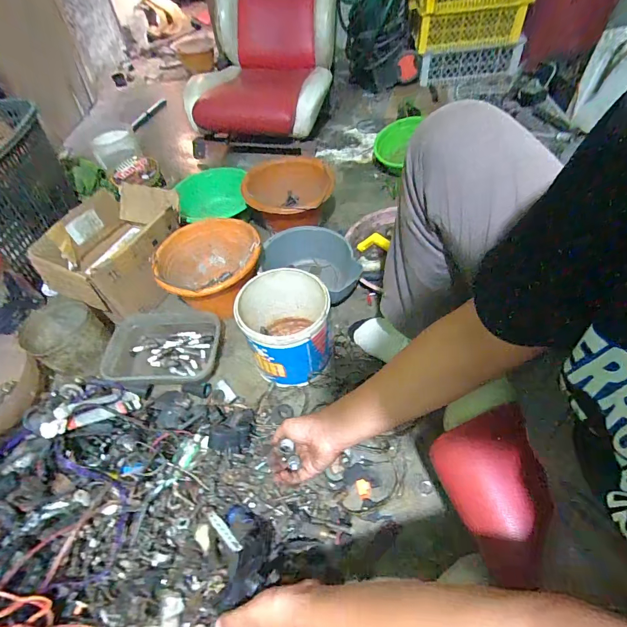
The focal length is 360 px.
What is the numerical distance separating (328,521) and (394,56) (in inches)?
75.58

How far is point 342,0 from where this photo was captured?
1423 mm

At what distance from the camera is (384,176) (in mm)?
1228

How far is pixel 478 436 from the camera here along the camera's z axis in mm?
488

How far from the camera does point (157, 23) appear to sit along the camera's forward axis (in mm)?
2200

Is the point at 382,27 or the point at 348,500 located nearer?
the point at 348,500

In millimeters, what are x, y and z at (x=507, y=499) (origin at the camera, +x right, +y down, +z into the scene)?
(238, 228, 445)

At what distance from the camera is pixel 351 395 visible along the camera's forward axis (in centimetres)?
51.8

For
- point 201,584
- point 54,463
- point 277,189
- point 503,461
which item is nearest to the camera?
point 503,461

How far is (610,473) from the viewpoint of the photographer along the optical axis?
0.319 meters

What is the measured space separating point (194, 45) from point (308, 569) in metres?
2.450

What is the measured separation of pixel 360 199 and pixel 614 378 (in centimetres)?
98.4

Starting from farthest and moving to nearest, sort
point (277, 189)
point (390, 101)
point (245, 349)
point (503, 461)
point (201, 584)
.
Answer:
point (390, 101) > point (277, 189) > point (245, 349) > point (201, 584) > point (503, 461)

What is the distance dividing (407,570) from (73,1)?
2484mm

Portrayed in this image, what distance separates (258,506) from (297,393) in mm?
227

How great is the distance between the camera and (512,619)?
0.271 meters

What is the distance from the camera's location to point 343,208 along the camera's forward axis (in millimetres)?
1133

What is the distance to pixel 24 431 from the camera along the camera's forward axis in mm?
661

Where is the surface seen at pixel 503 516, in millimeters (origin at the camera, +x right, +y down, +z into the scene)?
(232, 248, 443)

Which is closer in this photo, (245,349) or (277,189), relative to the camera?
(245,349)

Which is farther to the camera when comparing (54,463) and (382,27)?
(382,27)

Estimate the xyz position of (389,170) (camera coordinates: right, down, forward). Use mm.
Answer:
(260, -491, 1245)

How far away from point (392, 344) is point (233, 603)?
0.542 metres
